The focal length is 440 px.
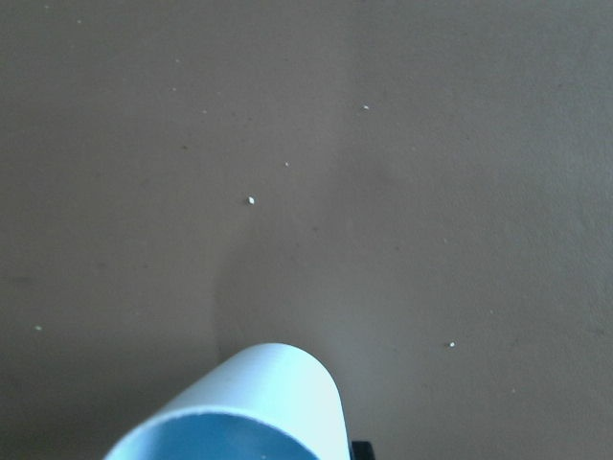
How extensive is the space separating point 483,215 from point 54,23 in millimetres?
225

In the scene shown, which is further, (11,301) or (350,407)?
(11,301)

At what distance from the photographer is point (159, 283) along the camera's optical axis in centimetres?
21.7

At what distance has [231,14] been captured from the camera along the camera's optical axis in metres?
0.202

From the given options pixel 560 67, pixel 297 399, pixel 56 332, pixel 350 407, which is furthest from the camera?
pixel 56 332

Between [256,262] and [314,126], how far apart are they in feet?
0.222

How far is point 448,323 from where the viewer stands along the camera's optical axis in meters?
0.192

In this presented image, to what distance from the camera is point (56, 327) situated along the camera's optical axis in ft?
0.755

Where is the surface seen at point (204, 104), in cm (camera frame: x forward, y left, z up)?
(20.7, 4.8, 5.8)

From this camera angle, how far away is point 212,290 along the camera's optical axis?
0.697 ft

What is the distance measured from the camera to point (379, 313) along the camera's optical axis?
19.8 centimetres

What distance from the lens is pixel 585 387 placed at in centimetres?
18.4

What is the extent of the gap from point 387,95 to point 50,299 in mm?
197

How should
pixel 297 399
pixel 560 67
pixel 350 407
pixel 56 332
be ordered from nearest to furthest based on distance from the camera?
pixel 297 399 → pixel 560 67 → pixel 350 407 → pixel 56 332

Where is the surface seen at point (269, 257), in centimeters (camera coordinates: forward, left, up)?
(20.6, 1.8, -1.3)

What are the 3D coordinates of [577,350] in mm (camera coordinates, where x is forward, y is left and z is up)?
(183, -112, -51)

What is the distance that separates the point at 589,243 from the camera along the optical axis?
0.180m

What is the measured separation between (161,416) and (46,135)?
0.165 meters

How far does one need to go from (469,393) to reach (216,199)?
14.3 cm

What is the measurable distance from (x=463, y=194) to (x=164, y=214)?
138 mm

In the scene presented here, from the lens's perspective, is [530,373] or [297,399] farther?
[530,373]

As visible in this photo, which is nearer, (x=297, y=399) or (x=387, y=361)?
(x=297, y=399)

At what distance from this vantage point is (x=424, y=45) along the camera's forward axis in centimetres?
18.7
